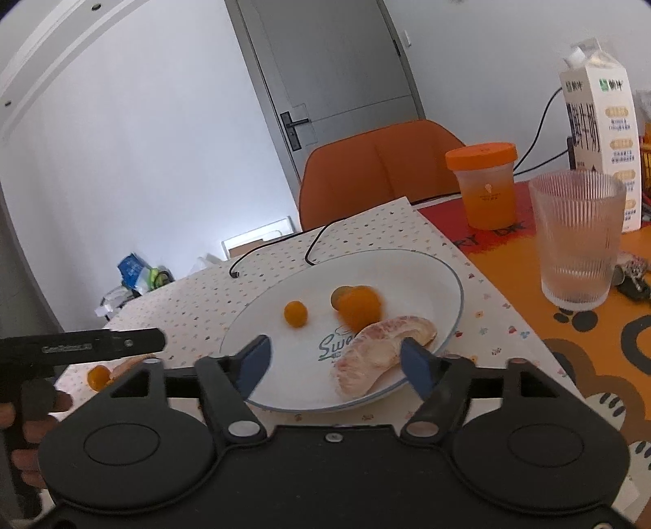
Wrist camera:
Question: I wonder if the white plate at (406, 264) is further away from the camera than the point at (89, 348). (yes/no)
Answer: Yes

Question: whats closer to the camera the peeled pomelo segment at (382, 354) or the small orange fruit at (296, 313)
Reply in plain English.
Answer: Between the peeled pomelo segment at (382, 354) and the small orange fruit at (296, 313), the one closer to the camera is the peeled pomelo segment.

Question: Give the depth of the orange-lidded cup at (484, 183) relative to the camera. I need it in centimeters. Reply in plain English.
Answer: The camera sees the orange-lidded cup at (484, 183) at a depth of 33.9 cm.

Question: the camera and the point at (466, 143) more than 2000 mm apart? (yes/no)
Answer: No

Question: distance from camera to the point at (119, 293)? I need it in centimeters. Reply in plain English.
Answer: From the viewpoint of this photo, the point at (119, 293) is 174.3 cm away.

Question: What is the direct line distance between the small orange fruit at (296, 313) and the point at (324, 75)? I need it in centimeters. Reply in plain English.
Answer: The segment joining the small orange fruit at (296, 313) and the point at (324, 75) has a length of 162.5 cm.

